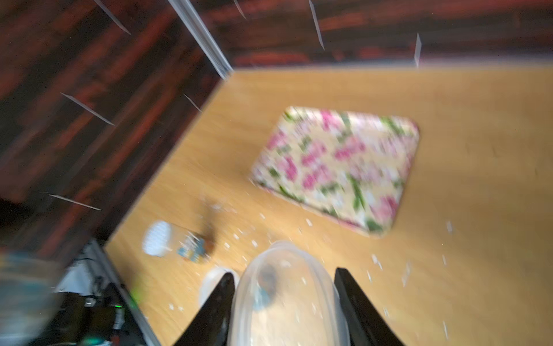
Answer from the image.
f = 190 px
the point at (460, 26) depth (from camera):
35.2 centimetres
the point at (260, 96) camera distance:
60.8 centimetres
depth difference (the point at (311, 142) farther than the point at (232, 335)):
35.6 centimetres
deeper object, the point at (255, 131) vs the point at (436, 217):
the point at (255, 131)
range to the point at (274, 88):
59.8 centimetres
